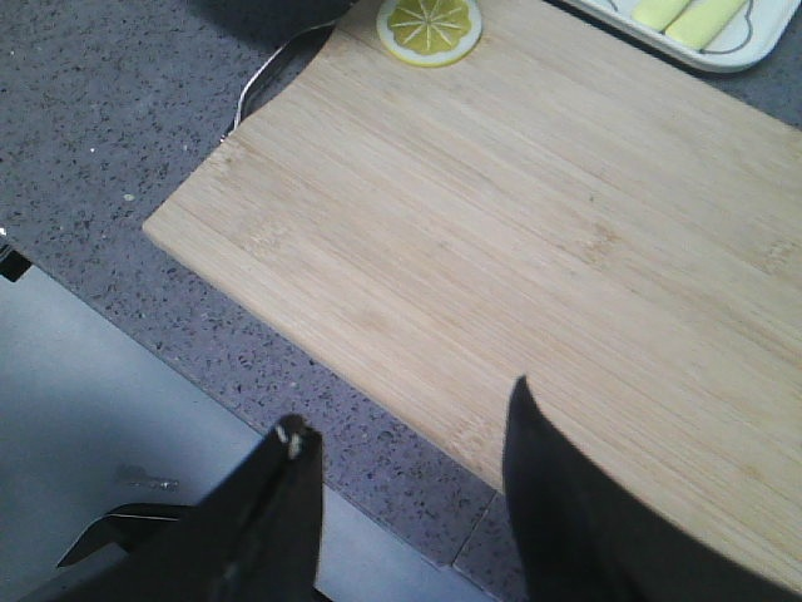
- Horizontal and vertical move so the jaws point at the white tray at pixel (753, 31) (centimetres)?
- right by 20.2 cm, then up by 8.3 cm
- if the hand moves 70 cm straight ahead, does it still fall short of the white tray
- no
